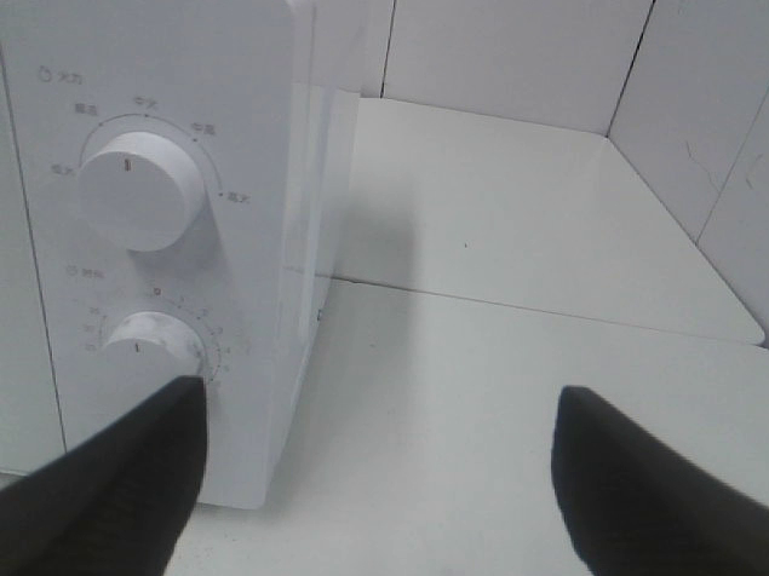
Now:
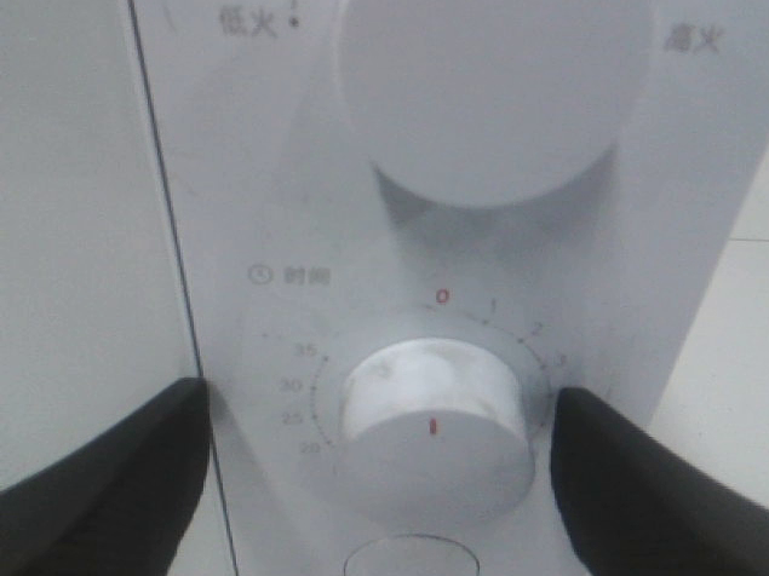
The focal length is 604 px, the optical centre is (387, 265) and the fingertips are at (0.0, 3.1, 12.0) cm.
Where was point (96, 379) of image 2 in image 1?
out of view
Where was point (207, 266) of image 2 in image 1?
[47, 264]
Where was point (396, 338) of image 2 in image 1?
[138, 309]
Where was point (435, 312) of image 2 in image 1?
[155, 299]
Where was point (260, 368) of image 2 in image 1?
[73, 317]
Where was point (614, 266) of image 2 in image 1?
[233, 286]
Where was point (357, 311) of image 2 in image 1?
[118, 294]
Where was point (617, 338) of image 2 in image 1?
[244, 321]
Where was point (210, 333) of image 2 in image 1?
[48, 295]
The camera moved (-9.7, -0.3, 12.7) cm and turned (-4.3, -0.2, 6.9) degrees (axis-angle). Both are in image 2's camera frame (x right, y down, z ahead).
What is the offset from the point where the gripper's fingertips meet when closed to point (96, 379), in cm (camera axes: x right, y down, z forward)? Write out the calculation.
Same point in image 1: out of view, so can't triangulate
Depth ≈ 11.9 cm
Right of the camera = (x - centre x) · depth / focal length = (96 - 387) · 11.9 / 604 = -5.7 cm
Down from the camera = (y - centre y) · depth / focal length = (379 - 265) · 11.9 / 604 = 2.2 cm
From the fingertips = (right, down, depth) - fingertips = (-5.7, 2.2, 11.9) - (0.0, 3.1, 12.0) = (-5.7, -0.9, -0.1) cm
Between the fingers? no
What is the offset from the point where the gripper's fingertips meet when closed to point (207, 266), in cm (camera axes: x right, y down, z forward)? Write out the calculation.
Same point in image 1: (47, 264)
Lens distortion: small
Without the rotation = (47, 264) rotated by (4.3, 0.2, -6.9) degrees = (49, 259)
Disparity in x = 49 - 207 = -158 px
Pixels from centre = 49 - 387 = -338 px
Depth = (focal length · move right - pixels from centre · move ahead) / disparity = (604 · (-9.7) - (-338) · 12.7) / (-158) = (-5858.8 - (-4292.6)) / (-158) = -1566.2 / (-158) = 9.9 cm
Right of the camera = (x - centre x) · depth / focal length = (207 - 387) · 9.9 / 604 = -3.0 cm
Down from the camera = (y - centre y) · depth / focal length = (266 - 265) · 9.9 / 604 = 0.0 cm
From the fingertips = (right, down, depth) - fingertips = (-3.0, 0.0, 9.9) - (0.0, 3.1, 12.0) = (-3.0, -3.1, -2.1) cm
Between the fingers? no
